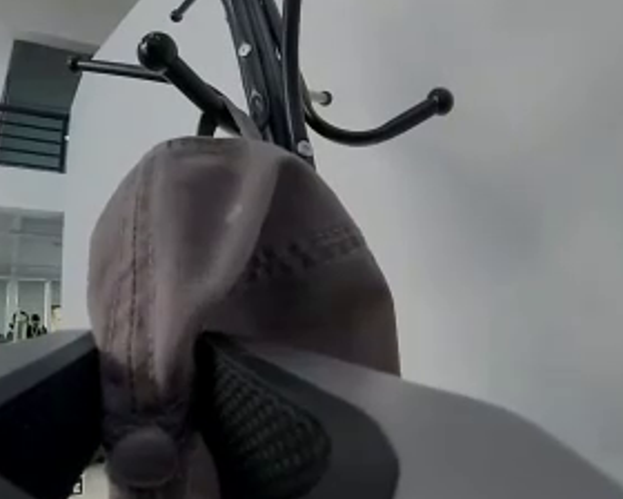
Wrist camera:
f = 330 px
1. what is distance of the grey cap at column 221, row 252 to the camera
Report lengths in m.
0.105 m
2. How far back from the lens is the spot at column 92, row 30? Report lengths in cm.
353.4 cm
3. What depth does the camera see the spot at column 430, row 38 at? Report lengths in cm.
46.3 cm
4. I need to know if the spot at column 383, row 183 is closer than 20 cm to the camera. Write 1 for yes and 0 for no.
0
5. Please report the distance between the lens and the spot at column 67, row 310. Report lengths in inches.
89.7 in
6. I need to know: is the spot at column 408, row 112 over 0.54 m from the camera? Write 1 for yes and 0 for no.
0
